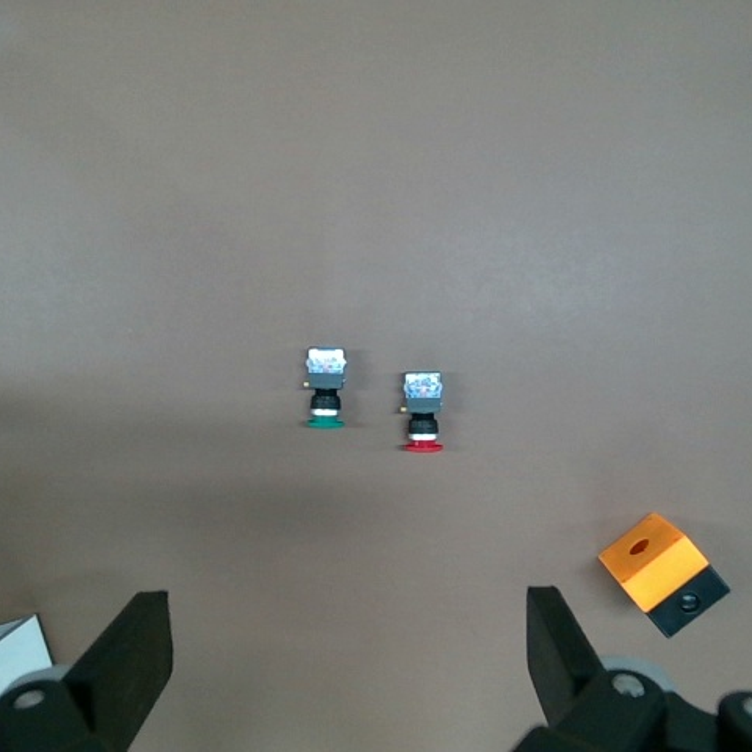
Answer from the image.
Looking at the orange block at x=655, y=556, how wide is it (centimetres)? Number only.
7.1
